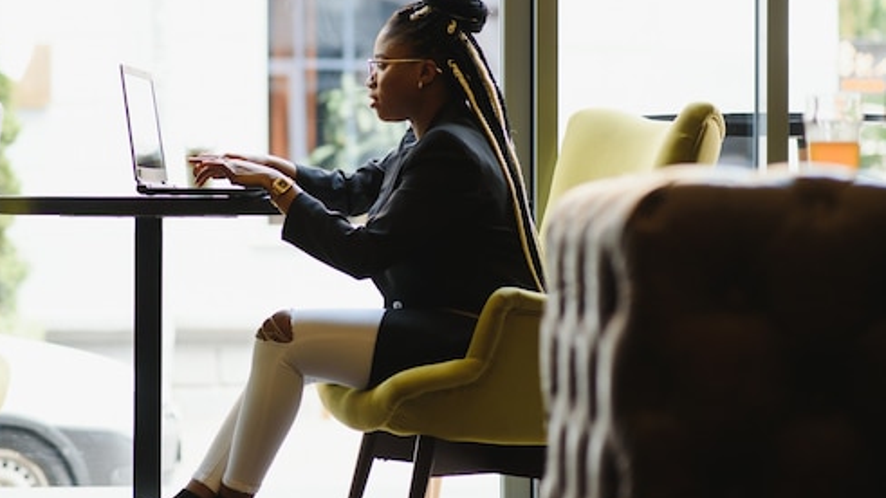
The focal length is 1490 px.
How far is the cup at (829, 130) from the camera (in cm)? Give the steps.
Edges: (834, 92), (834, 166)
True size ~ 17.8 cm
Size in the image = 166 - 92 = 74 px
Distance = focal length * true size / size in the image = 1490 * 17.8 / 74 = 358.4 cm
